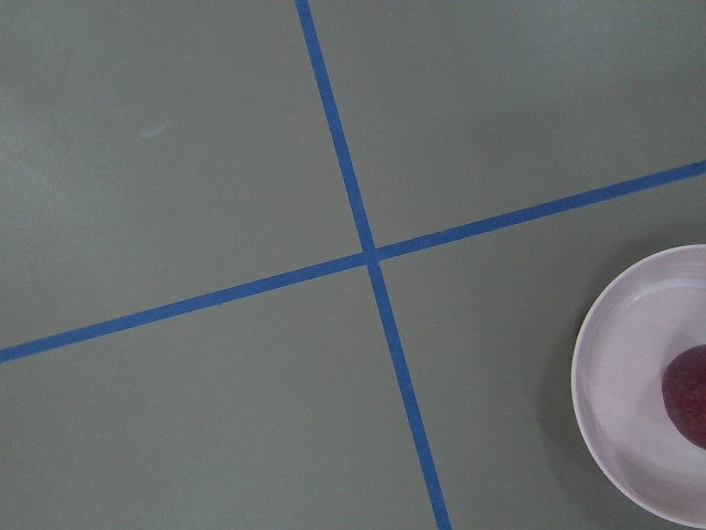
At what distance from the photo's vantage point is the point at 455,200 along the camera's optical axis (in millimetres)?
408

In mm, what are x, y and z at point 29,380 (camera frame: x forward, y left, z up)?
(404, 256, -90)

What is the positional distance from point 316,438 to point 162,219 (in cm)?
21.2

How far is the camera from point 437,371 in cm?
39.9

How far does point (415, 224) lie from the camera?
1.336 feet

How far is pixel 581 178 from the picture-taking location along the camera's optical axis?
40.7cm

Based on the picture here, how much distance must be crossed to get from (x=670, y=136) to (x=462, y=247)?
0.189 metres

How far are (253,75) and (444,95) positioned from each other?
156 millimetres

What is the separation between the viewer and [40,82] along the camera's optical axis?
16.61 inches

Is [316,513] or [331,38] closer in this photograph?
[316,513]

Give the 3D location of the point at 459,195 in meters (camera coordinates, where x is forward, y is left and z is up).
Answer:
(0.408, -0.085, 0.057)

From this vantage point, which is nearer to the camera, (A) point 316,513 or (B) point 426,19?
(A) point 316,513

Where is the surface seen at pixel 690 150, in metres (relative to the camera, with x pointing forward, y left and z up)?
(0.407, -0.269, 0.093)

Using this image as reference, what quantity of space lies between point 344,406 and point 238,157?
0.708 feet

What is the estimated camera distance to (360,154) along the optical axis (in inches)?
16.23

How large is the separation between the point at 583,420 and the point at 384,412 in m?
0.144

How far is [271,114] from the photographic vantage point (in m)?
0.416

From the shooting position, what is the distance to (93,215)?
413mm

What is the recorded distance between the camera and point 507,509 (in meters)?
0.390

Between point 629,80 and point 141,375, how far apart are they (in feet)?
1.494
